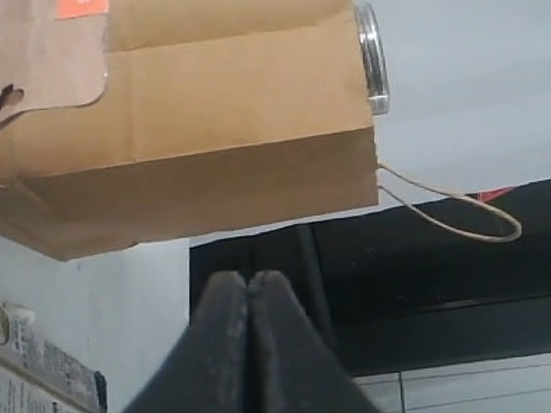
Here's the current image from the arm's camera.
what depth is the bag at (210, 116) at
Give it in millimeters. 369 mm.
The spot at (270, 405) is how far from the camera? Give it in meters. 0.080 m or so.
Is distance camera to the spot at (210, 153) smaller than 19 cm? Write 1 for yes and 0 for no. 0
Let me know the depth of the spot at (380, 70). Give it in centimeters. Depth: 41.2 cm.
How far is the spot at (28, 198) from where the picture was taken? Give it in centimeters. The camera is 40.4 cm from the spot at (28, 198).
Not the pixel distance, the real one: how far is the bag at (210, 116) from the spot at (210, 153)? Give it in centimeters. Just about 2.1 cm.
